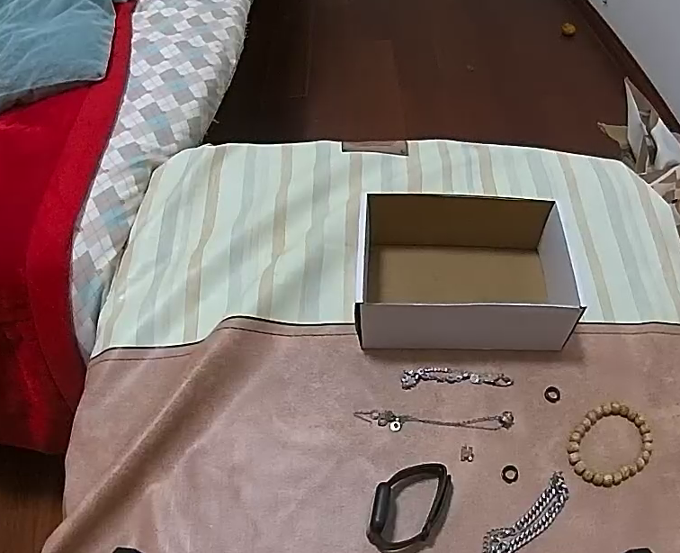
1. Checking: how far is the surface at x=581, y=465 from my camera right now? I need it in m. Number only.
0.393
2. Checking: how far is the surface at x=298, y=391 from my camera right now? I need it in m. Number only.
0.453
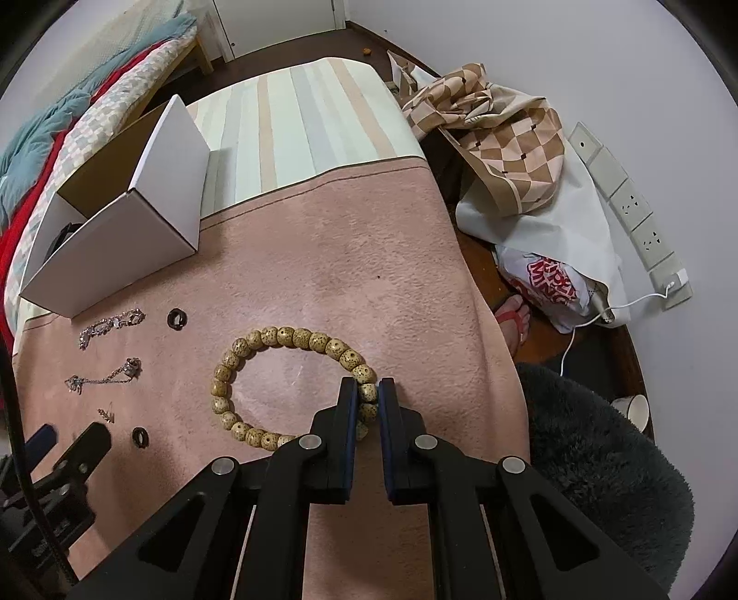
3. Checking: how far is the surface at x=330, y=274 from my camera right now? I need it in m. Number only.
0.151
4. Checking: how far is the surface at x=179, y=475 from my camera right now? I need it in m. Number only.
0.119
